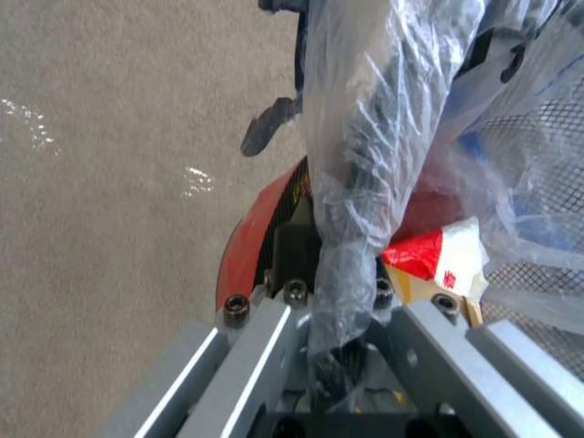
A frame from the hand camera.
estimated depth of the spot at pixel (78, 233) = 37.9 centimeters.
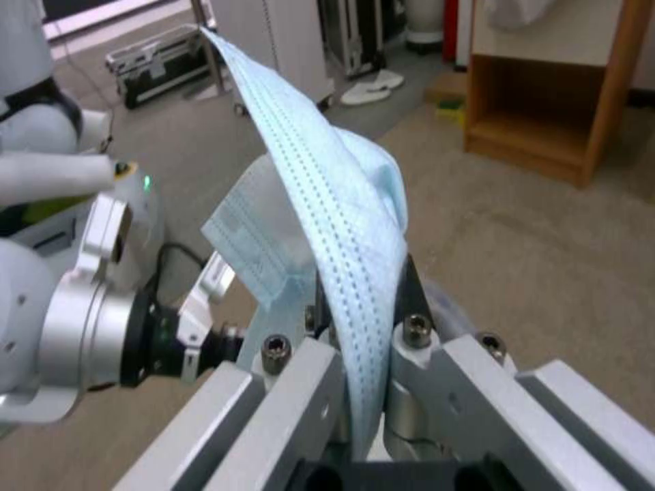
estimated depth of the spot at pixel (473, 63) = 111.7 centimeters.
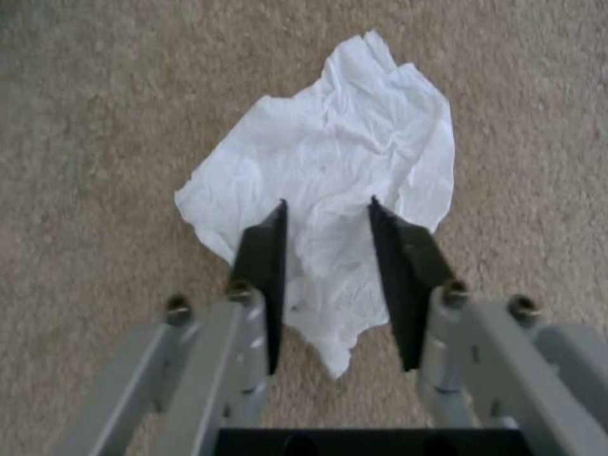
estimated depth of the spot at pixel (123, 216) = 13.6 centimeters.
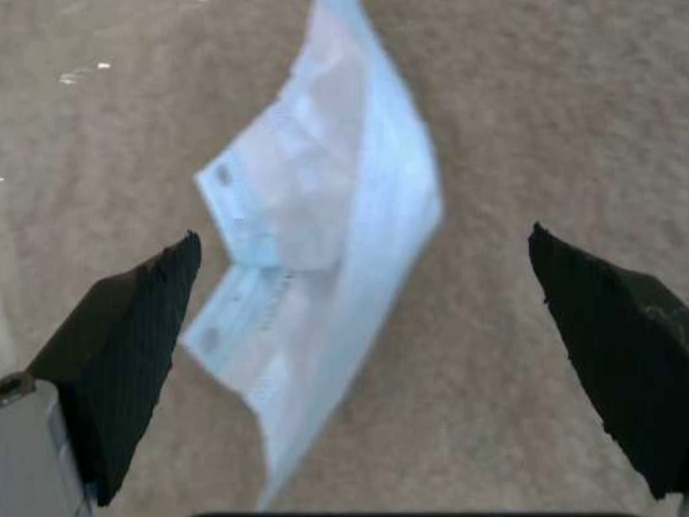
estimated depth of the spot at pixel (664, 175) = 14.9 centimeters.
